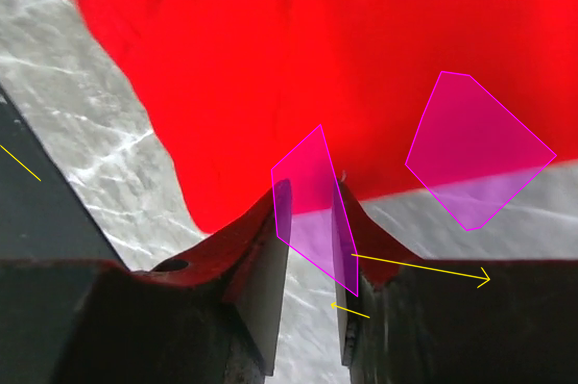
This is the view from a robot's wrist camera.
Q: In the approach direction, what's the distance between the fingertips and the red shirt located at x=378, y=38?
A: ~0.033 meters
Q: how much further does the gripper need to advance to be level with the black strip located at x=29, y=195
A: ~0.048 meters
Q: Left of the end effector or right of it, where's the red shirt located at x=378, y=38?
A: Right
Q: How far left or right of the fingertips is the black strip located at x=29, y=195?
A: Left: 0.171 meters
